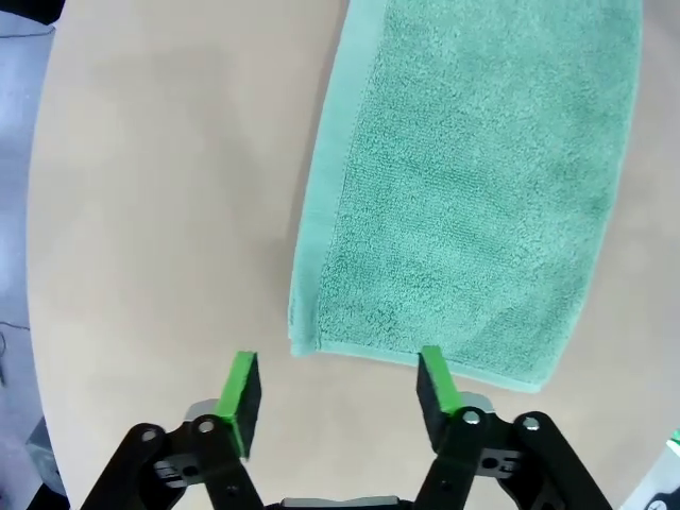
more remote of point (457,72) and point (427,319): point (427,319)
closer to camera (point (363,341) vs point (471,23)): point (471,23)
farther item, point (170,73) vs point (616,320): point (616,320)
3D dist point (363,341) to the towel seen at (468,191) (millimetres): 103
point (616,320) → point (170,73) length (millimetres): 325
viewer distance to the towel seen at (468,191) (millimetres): 197
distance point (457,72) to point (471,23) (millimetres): 31
